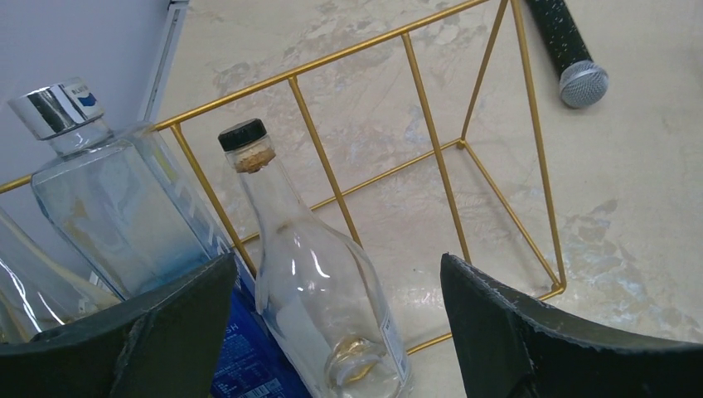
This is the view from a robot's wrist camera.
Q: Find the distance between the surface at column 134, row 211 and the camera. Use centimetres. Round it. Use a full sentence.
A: Looking through the camera, the surface at column 134, row 211 is about 19 centimetres away.
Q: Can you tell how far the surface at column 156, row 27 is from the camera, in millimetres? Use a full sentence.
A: The camera sees the surface at column 156, row 27 at a depth of 561 millimetres.
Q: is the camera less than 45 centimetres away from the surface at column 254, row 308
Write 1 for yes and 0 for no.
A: 1
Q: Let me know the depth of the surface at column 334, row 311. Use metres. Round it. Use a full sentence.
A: From the viewpoint of this photo, the surface at column 334, row 311 is 0.26 metres away.
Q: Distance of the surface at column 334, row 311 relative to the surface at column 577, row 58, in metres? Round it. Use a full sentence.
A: The distance separating the surface at column 577, row 58 and the surface at column 334, row 311 is roughly 0.42 metres.
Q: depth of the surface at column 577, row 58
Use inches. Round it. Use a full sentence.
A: The camera sees the surface at column 577, row 58 at a depth of 17 inches.
